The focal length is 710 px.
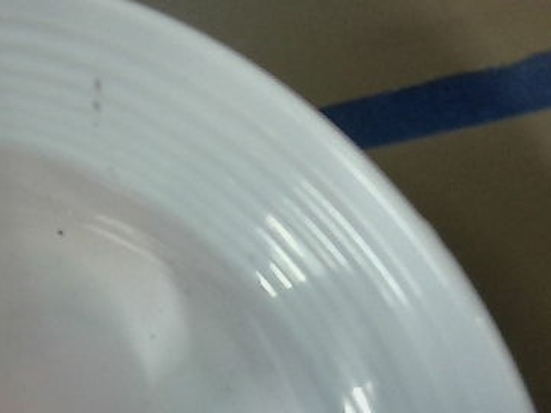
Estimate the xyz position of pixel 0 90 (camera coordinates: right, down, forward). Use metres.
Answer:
(-0.050, -0.021, 0.127)

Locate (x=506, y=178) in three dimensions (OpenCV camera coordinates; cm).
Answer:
(4.2, -0.5, 13.2)

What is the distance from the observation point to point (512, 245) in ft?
0.438

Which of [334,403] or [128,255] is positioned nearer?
[334,403]

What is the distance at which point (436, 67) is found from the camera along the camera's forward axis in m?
0.133

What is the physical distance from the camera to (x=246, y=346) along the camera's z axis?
135 mm

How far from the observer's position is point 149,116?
118 mm

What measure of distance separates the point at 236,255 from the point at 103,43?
0.042m

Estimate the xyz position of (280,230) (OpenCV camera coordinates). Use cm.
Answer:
(0.1, 0.4, 11.4)

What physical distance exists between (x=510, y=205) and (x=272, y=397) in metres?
0.057

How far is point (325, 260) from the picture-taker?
11.2 cm

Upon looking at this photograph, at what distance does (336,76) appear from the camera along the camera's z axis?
0.139 meters

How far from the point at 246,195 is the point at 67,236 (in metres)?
0.049

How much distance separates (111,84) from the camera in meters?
0.119

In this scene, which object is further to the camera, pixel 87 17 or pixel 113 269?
pixel 113 269

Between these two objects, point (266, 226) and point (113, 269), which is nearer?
point (266, 226)

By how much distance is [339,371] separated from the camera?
11.7 centimetres

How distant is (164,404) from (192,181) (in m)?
0.060

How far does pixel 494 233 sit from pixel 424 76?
32mm

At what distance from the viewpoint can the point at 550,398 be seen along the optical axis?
13.5 cm
